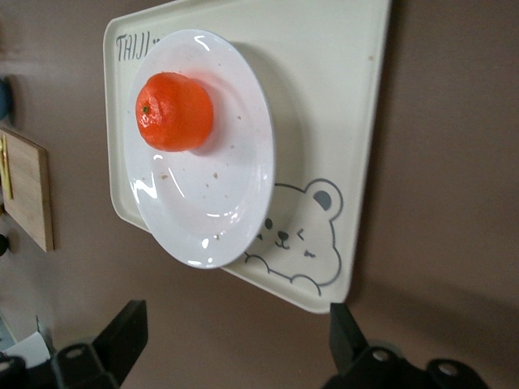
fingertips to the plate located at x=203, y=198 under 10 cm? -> No
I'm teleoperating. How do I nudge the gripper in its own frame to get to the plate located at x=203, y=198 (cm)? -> Left by 5.2 cm, then up by 3.6 cm, then forward by 18.8 cm
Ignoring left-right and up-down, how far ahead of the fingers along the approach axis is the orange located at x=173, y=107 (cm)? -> Roughly 12.3 cm
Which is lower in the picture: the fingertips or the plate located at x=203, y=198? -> The fingertips
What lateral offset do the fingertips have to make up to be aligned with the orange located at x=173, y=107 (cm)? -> Left by 6.4 cm
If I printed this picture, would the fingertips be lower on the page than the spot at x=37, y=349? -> No
